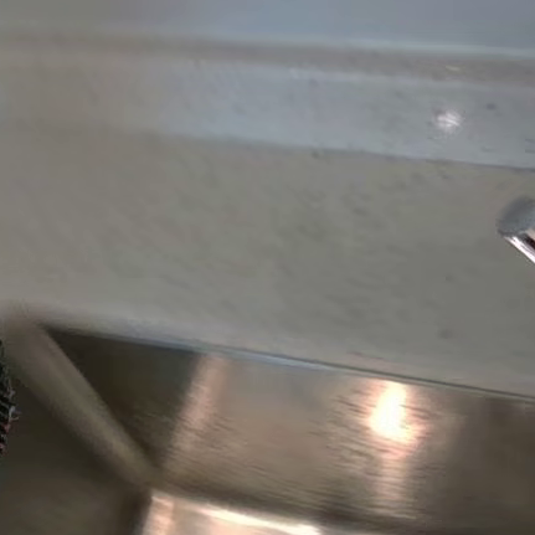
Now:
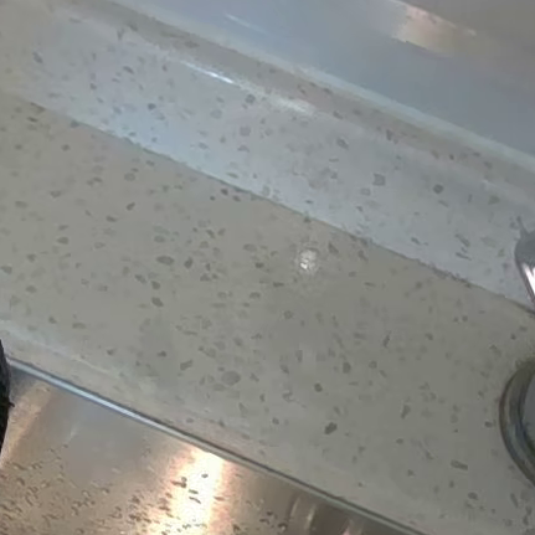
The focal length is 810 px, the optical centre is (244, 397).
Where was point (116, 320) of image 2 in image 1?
[255, 294]
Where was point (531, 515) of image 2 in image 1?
out of view
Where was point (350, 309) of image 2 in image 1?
[443, 227]
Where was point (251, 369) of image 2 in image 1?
[370, 302]
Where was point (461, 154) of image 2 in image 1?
[502, 70]
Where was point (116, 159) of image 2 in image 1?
[221, 158]
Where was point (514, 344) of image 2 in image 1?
out of view
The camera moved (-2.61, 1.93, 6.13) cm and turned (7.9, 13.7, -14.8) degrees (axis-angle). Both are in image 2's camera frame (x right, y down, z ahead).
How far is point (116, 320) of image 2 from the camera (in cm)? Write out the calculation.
Same point in image 1: (255, 294)
Lens distortion: small
Without the rotation = (255, 294) rotated by (-7.9, -13.7, 14.8) degrees = (73, 385)
Disparity in y = 385 - 320 = 65 px
Pixels from centre = 385 - 397 = -12 px
Depth = (focal length * move down - pixels from centre * move ahead) / disparity = (810 * 1.93 - (-12) * 6.13) / 65 = (1563.3 - (-73.56)) / 65 = 1636.86 / 65 = 25.2 cm
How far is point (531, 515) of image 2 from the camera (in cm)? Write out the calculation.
Same point in image 1: out of view, so can't triangulate
Depth: about 24.6 cm
